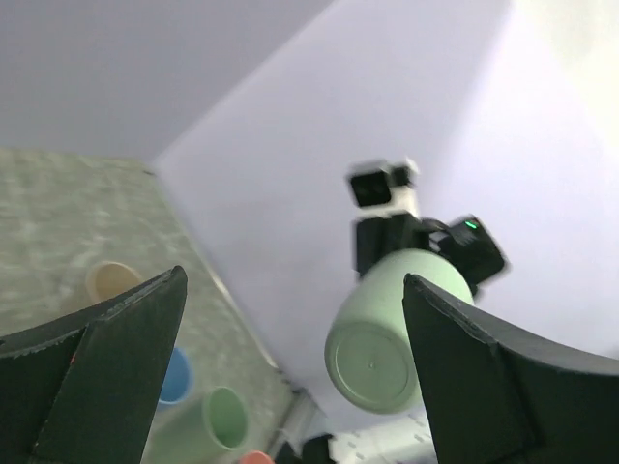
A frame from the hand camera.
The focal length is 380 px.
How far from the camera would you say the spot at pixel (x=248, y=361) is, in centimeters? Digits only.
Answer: 84.7
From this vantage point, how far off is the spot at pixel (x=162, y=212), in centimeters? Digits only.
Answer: 90.2
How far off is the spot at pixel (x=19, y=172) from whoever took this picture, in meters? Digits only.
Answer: 0.628
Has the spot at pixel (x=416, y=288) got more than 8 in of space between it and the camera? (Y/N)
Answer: N
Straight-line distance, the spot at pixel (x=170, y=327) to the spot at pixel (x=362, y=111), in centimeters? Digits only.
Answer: 80.2
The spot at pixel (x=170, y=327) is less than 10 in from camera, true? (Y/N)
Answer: Y
